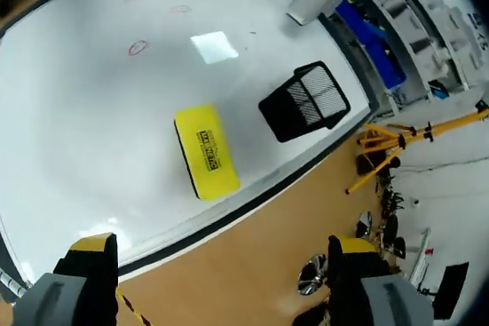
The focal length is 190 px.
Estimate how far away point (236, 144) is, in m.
0.253
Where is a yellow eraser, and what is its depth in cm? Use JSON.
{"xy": [215, 179], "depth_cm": 20.7}
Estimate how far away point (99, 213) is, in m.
0.183
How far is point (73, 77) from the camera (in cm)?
19.0
